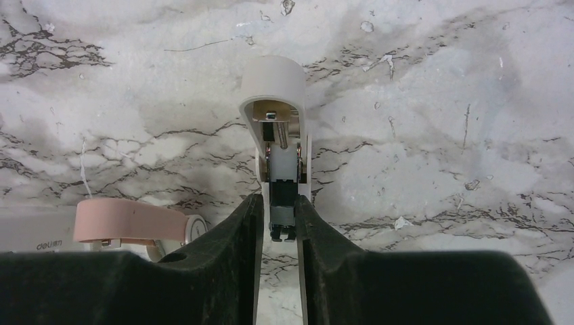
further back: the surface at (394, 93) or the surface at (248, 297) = surface at (394, 93)
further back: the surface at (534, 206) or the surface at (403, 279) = surface at (534, 206)
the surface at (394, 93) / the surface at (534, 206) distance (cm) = 10.2
